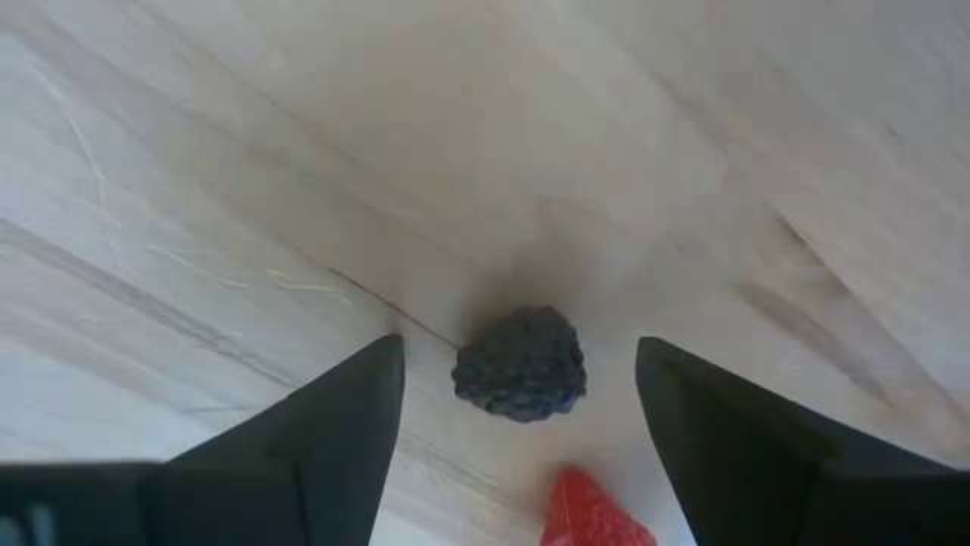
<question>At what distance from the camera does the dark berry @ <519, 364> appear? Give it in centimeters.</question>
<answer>10.0 centimeters</answer>
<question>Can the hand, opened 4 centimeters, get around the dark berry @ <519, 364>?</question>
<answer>yes</answer>
